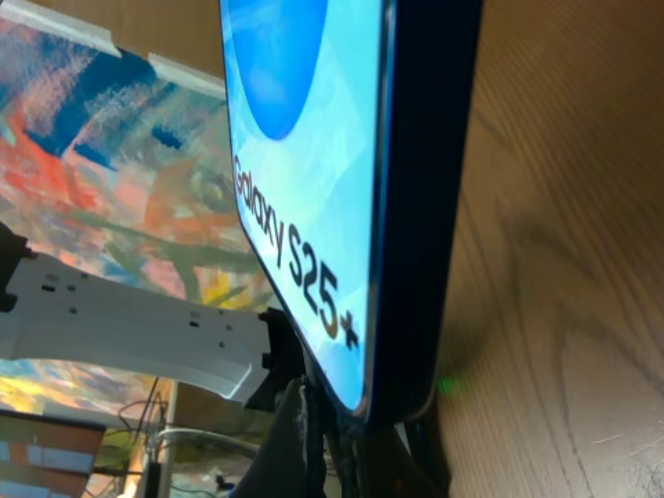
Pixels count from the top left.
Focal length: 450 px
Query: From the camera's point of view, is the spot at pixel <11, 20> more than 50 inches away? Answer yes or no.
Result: No.
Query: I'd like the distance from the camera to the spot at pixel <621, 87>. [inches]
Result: 13.1
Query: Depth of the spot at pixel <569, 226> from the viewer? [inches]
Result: 13.5
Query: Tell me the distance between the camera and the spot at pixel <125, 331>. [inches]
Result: 12.7
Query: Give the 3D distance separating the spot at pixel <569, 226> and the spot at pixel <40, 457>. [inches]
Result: 71.5
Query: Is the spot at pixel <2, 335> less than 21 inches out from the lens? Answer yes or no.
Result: Yes.
